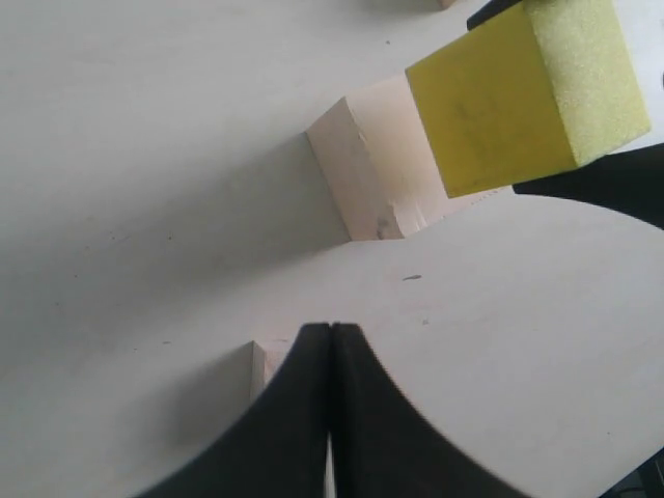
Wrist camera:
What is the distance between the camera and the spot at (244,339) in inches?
Approximately 12.4 inches.
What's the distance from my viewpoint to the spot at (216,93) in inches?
Approximately 12.5 inches.
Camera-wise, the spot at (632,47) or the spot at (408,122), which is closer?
The spot at (408,122).
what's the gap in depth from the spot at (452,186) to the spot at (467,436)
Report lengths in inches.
Approximately 5.6 inches.
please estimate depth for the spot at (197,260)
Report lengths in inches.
Approximately 12.2 inches.
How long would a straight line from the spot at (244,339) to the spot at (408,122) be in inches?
Approximately 6.4 inches.
